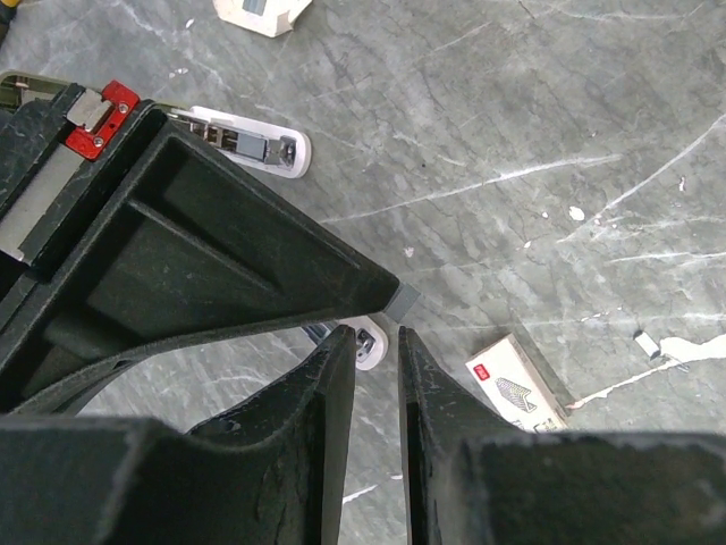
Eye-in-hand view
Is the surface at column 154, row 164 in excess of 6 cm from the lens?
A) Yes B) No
A)
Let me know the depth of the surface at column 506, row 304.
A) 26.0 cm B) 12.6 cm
A)
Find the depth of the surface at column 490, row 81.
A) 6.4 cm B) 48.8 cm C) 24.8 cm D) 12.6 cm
C)
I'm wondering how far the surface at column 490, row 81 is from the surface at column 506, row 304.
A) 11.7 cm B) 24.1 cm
A)
